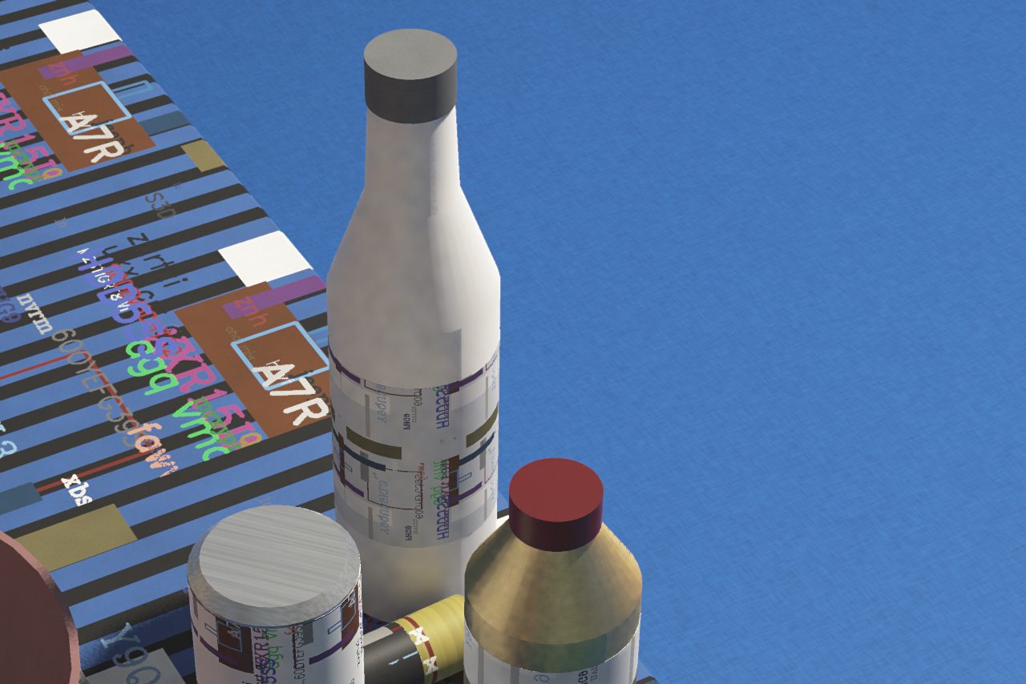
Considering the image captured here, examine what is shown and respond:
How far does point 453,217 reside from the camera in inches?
33.85

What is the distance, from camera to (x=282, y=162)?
8.083 feet

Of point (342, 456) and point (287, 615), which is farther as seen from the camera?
point (342, 456)

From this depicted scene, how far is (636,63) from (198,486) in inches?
64.90

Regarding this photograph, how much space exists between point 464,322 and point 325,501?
0.16m

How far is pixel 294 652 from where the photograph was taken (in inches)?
30.76

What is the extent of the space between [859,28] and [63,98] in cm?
156.6

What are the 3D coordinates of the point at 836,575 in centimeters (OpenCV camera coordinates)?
(25.5, 18.4, 204.1)

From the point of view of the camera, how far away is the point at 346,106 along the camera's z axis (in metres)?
2.54

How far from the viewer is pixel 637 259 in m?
2.35

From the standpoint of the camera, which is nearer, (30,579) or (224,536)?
(224,536)

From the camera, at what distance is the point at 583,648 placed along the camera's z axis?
82.5cm

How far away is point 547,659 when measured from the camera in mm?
826

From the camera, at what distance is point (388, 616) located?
0.95 m

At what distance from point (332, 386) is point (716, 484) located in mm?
1239

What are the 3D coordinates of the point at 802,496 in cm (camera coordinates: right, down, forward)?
(23.7, 12.7, 211.1)
